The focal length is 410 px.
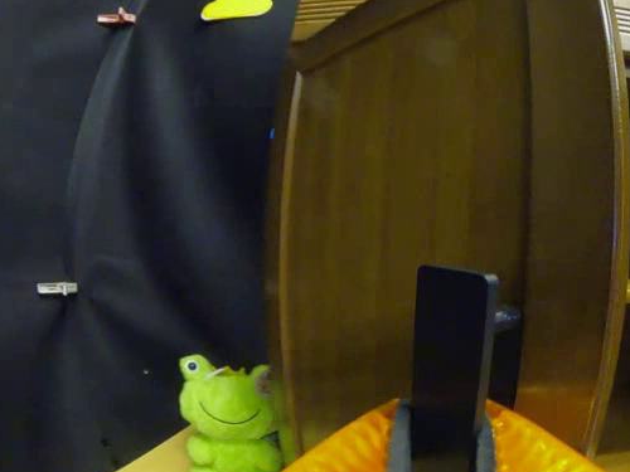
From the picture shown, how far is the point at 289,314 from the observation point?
0.325 meters

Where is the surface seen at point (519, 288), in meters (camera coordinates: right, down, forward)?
(0.078, 0.025, 0.140)

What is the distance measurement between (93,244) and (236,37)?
2.017ft

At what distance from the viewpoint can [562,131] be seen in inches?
4.78

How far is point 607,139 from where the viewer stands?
4.15 inches

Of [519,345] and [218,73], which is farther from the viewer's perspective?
[218,73]

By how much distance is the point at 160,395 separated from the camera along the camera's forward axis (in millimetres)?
892

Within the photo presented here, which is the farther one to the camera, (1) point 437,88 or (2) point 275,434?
(2) point 275,434

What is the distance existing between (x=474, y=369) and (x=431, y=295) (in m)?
0.030

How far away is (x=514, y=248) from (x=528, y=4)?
0.122 m

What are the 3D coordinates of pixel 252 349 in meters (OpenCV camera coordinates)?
(-0.147, 0.277, 0.850)

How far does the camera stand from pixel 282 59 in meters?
0.794

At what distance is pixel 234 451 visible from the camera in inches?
18.88

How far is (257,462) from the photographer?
480 mm

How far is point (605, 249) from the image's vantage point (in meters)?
0.108

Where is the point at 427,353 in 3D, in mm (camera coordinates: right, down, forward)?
(34, 43, 120)

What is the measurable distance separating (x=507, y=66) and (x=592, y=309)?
118 mm

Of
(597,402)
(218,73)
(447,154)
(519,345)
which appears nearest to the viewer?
(597,402)

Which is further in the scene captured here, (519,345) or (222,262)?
(222,262)

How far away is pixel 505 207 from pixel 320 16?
291 millimetres

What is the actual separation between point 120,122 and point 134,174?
0.147m

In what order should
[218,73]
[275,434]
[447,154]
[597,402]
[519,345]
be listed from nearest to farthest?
1. [597,402]
2. [519,345]
3. [447,154]
4. [275,434]
5. [218,73]

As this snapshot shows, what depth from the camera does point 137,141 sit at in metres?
0.854
